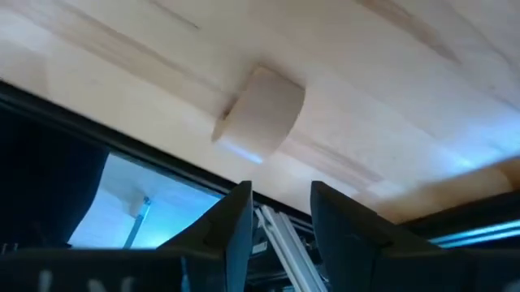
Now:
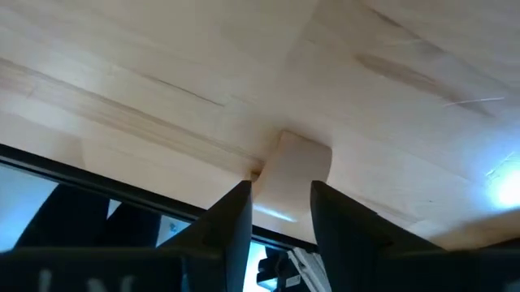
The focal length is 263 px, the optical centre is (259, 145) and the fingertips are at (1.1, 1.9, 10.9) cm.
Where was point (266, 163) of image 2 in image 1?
[237, 101]
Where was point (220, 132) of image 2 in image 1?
[194, 62]
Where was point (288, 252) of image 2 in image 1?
[255, 210]
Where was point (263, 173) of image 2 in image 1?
[233, 111]
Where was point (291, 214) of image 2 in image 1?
[256, 154]
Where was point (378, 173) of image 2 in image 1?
[348, 122]
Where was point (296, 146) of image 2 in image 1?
[270, 84]
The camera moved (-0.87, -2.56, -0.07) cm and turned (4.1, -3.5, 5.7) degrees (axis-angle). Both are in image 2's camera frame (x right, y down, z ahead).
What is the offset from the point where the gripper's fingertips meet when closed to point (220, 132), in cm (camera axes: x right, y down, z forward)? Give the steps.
In image 1: (194, 62)
Lens distortion: small
Without the rotation = (194, 62) rotated by (-4.1, 3.5, -5.7) degrees = (205, 89)
Shift in y = 89 - 132 = -43 px
Pixels from centre = 89 - 145 = -56 px
Depth = (focal length * move down - pixels from centre * move ahead) / shift = (263 * (-2.56) - (-56) * (-0.07)) / (-43) = (-673.28 - 3.92) / (-43) = -677.2 / (-43) = 15.7 cm
Right of the camera = (x - centre x) * depth / focal length = (220 - 259) * 15.7 / 263 = -2.3 cm
Down from the camera = (y - centre y) * depth / focal length = (132 - 145) * 15.7 / 263 = -0.8 cm
Offset = (right, down, depth) - fingertips = (-2.3, -0.8, 15.7) - (1.1, 1.9, 10.9) = (-3.4, -2.7, 4.8) cm
Is that point where the fingertips would close? no
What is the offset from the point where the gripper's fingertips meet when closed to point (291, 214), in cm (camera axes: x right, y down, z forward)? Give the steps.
In image 1: (256, 154)
Lens distortion: small
Without the rotation = (256, 154) rotated by (-4.1, 3.5, -5.7) degrees = (274, 172)
Shift in y = 172 - 214 = -42 px
Pixels from centre = 172 - 145 = 27 px
Depth = (focal length * move down - pixels from centre * move ahead) / shift = (263 * (-2.56) - 27 * (-0.07)) / (-42) = (-673.28 - (-1.89)) / (-42) = -671.39 / (-42) = 16.0 cm
Right of the camera = (x - centre x) * depth / focal length = (291 - 259) * 16.0 / 263 = 1.9 cm
Down from the camera = (y - centre y) * depth / focal length = (214 - 145) * 16.0 / 263 = 4.2 cm
Offset = (right, down, depth) - fingertips = (1.9, 4.2, 16.0) - (1.1, 1.9, 10.9) = (0.8, 2.3, 5.1) cm
Is that point where the fingertips would close? no
